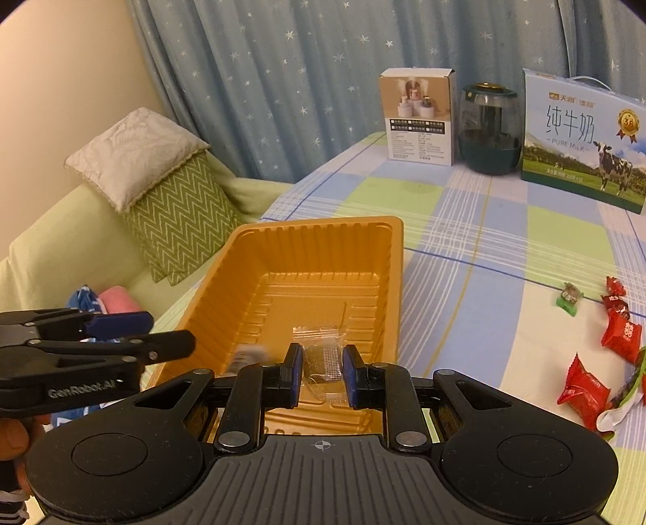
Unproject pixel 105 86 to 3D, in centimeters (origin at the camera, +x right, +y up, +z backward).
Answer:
(-98.8, 87.5, -88.0)

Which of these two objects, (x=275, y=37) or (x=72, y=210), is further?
(x=72, y=210)

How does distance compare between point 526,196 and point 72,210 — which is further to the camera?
point 72,210

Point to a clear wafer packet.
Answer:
(325, 360)

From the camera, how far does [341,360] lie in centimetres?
12.9

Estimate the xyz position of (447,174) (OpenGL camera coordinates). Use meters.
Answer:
(0.231, 0.194, -0.503)

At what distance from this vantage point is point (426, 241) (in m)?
0.387

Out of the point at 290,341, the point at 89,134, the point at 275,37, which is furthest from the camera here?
the point at 89,134

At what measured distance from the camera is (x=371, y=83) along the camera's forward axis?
69.4 cm

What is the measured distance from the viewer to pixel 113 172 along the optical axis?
2.616 ft

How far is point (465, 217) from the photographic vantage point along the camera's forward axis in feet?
1.325

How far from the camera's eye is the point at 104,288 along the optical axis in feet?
3.068

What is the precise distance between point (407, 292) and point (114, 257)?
1088mm

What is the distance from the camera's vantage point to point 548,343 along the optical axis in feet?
0.789

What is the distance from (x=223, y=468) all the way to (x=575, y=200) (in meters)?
0.596

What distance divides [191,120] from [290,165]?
539mm

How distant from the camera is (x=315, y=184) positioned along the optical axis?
1.855ft

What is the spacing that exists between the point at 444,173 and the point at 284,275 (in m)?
0.355
